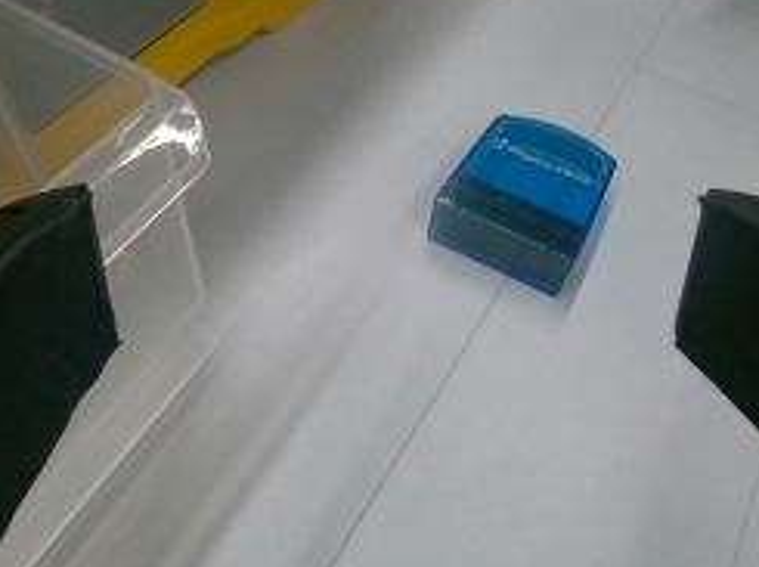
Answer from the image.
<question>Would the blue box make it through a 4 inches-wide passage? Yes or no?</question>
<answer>Yes</answer>
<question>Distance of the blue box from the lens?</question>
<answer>About 8.9 inches</answer>
